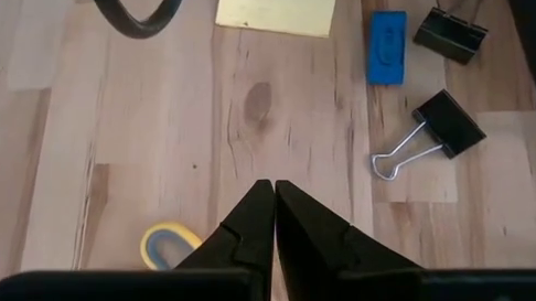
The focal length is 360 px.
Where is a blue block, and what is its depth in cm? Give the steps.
Location: (386, 46)
Edge pixels: (368, 46), (405, 48)
Apparent size = √((405 − 368)² + (48 − 46)²) = 37 px
Actual size ≈ 2.0 cm
Distance = focal length × actual size / apparent size = 360 × 2.0 / 37 = 19.5 cm
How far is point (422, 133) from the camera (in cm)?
19.8
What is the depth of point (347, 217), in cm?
19.6
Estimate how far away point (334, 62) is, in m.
0.220
